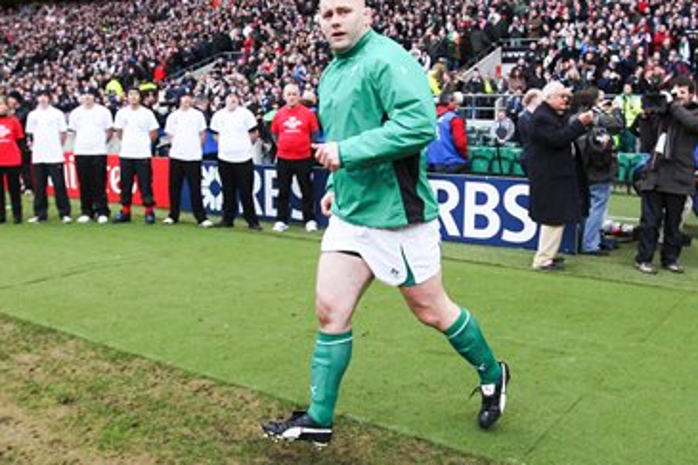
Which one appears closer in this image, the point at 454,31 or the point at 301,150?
the point at 301,150

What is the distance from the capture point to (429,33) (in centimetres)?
2182

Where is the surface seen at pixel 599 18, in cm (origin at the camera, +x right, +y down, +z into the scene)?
(665, -568, 1865)

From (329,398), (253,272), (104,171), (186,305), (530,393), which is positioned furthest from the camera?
(104,171)

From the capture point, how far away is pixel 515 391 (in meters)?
4.17

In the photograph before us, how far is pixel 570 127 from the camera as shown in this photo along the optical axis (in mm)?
6738

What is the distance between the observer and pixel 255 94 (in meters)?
21.7

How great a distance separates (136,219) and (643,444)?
8.89m

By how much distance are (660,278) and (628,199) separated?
17.6 feet

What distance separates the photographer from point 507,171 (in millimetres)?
13471

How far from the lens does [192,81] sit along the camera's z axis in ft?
88.7

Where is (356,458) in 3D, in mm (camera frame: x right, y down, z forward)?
(38, 1047, 3400)

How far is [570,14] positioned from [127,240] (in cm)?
1523

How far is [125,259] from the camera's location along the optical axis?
7.89m

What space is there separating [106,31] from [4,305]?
113ft

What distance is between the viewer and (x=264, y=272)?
718cm

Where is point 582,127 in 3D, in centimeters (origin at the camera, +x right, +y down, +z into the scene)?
(221, -100, 672)

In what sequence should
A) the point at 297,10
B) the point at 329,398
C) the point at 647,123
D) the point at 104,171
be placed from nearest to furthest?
the point at 329,398 < the point at 647,123 < the point at 104,171 < the point at 297,10

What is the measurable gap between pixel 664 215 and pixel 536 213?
1.33 meters

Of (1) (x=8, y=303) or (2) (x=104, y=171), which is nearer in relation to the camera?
(1) (x=8, y=303)

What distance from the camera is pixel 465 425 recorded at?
3721mm

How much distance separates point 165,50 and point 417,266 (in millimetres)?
29740

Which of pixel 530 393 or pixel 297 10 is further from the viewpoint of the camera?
pixel 297 10
